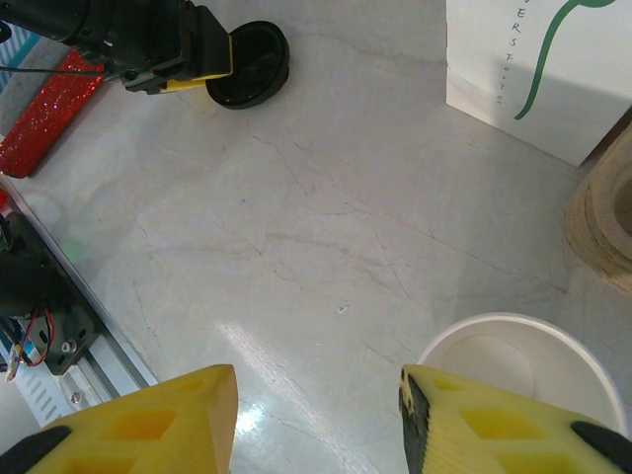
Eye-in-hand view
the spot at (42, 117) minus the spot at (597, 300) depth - 6.8 in
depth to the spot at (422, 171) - 12.5 in
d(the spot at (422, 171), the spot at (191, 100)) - 10.0 in
